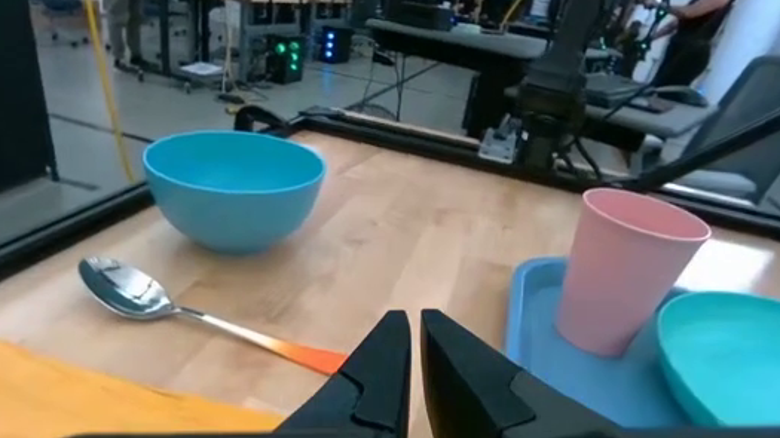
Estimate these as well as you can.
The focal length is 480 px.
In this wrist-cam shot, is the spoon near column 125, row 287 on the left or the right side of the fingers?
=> left
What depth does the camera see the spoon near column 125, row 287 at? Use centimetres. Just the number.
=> 33.5
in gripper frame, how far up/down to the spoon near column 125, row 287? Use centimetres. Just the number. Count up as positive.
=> -8.9
